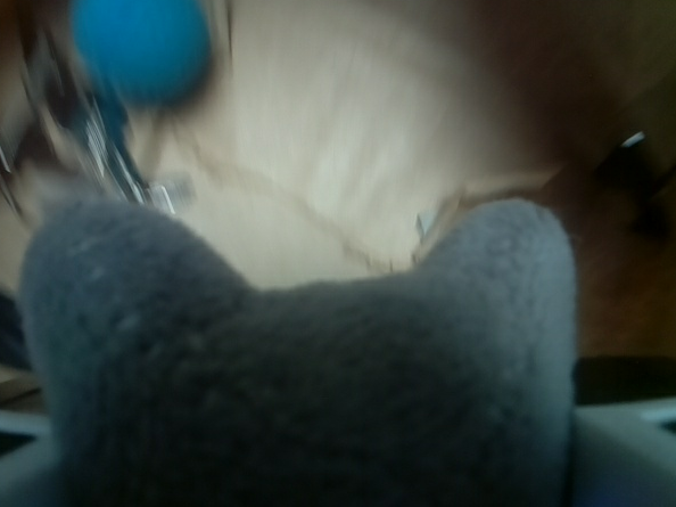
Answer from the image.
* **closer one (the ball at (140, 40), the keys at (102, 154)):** the ball
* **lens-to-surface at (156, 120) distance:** 129 mm
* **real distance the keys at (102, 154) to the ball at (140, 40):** 47 mm
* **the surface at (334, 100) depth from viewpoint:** 133 mm
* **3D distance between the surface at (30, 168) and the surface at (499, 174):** 170 mm
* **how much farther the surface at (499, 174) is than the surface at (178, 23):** 38 mm
